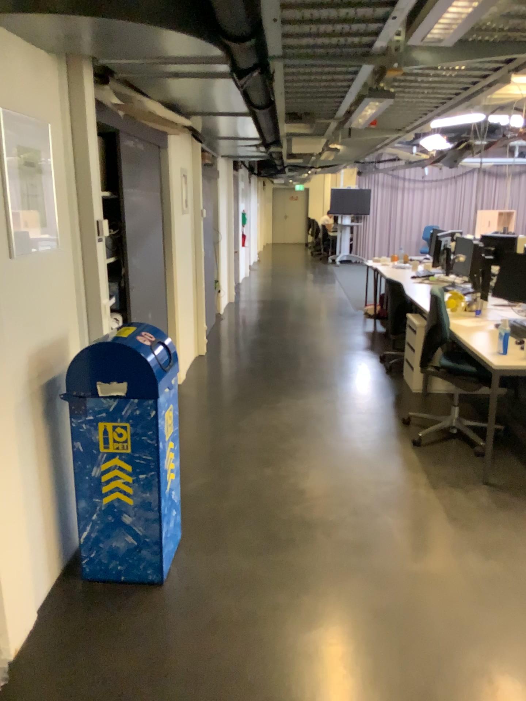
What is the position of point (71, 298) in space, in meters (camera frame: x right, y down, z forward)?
(-0.86, -0.20, 2.62)

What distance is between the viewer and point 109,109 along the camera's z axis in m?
3.16

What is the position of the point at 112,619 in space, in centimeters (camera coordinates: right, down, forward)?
(-59, 109, 228)

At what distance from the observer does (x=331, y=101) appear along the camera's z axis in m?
2.93

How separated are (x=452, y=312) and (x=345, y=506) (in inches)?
69.3

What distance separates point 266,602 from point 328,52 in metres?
2.13

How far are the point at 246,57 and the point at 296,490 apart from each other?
2.24 m

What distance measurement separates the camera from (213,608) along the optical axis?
7.66ft

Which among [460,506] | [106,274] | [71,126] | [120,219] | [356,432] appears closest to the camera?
[71,126]

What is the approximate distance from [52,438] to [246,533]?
1.05m

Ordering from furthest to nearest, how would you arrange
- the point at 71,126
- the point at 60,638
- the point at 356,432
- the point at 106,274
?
1. the point at 356,432
2. the point at 106,274
3. the point at 71,126
4. the point at 60,638

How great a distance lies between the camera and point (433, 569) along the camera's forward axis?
8.51 feet

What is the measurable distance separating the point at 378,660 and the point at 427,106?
9.04ft

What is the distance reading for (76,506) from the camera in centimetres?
249

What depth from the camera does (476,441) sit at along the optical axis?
372 cm

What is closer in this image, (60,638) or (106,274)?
(60,638)

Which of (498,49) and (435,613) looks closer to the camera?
(498,49)

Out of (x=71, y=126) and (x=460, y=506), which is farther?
(x=460, y=506)

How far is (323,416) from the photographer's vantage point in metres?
4.41

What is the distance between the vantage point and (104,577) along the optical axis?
2486mm

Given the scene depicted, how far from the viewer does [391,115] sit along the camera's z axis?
3457mm

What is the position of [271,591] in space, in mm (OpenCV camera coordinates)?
(39, 1048, 2436)

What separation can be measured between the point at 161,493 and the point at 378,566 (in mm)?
1032
